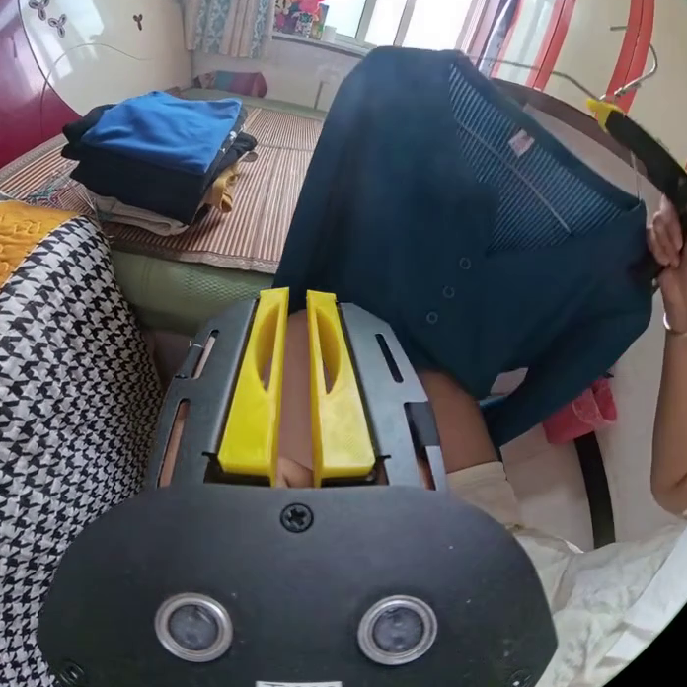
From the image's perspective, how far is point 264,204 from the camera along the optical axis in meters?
0.604

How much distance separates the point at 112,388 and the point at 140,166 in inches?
16.05

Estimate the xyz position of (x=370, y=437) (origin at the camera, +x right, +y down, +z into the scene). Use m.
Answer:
(0.008, 0.026, 0.076)

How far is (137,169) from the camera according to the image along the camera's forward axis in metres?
0.315

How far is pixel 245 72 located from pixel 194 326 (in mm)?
1908

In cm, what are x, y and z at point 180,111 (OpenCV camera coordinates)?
(-32.6, -47.9, 37.4)

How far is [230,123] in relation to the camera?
17.50 inches

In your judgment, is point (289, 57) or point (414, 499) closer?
point (414, 499)

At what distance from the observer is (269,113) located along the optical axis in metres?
1.166

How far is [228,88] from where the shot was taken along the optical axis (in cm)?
124.5

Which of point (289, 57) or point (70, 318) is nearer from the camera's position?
point (70, 318)

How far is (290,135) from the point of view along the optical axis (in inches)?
38.94

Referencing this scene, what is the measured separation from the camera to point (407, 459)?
71mm

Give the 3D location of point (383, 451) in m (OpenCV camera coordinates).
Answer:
(0.011, 0.029, 0.072)

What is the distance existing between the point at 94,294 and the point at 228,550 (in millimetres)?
450

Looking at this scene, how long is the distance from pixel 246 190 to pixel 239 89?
4.989 ft

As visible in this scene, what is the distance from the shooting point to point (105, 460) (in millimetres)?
364

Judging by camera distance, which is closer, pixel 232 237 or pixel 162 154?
pixel 162 154

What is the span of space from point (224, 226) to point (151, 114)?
284 mm

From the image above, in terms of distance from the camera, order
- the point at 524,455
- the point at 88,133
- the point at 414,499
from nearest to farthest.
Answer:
the point at 414,499 < the point at 88,133 < the point at 524,455

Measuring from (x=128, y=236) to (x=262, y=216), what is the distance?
0.996 ft

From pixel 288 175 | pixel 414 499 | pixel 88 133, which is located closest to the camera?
pixel 414 499

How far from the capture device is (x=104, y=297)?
12.87 inches
